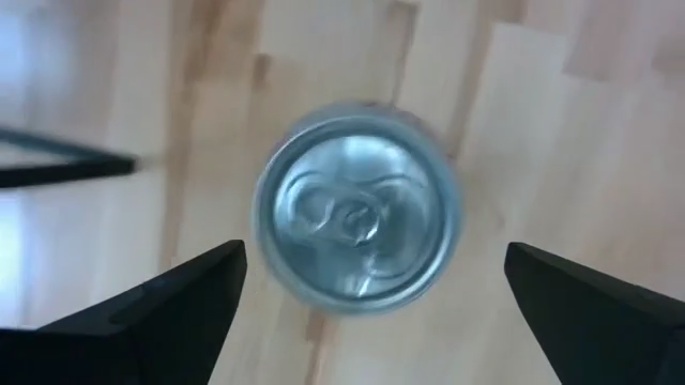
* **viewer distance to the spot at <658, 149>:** 0.196m
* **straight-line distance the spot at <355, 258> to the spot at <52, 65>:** 0.247m
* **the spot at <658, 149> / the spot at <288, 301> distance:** 0.239m
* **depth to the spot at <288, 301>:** 0.229m
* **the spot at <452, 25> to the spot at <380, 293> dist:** 0.167m
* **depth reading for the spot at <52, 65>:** 0.216m
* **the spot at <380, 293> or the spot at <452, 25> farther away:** The spot at <452, 25>
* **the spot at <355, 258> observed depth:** 0.090m
